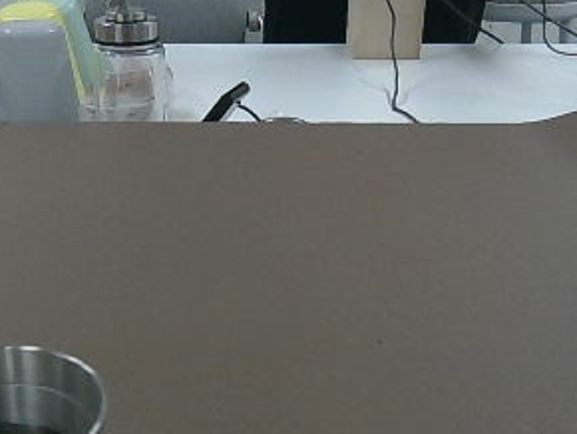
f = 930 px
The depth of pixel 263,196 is 0.578 m.
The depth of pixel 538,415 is 0.375 m.
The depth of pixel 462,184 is 0.608 m.
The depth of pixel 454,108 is 1.109 m.
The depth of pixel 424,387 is 0.392 m.
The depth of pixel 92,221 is 0.537 m.
